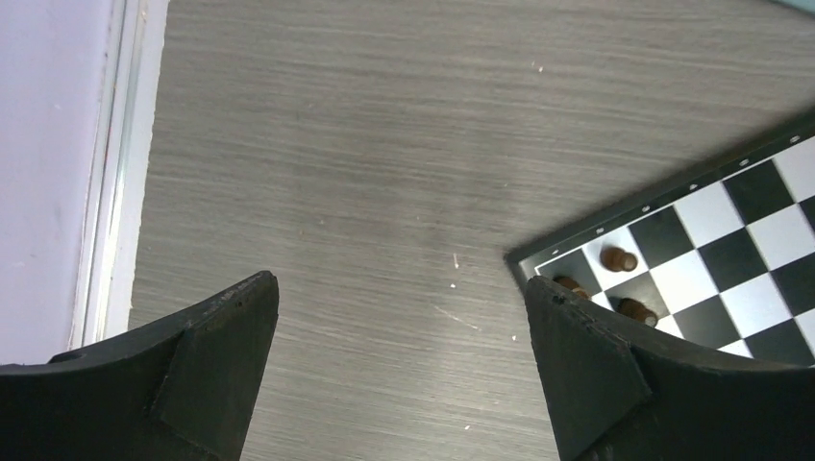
the checkered board near [717, 234] or the dark pawn near [618, 259] closer to end-of-arm tool: the dark pawn
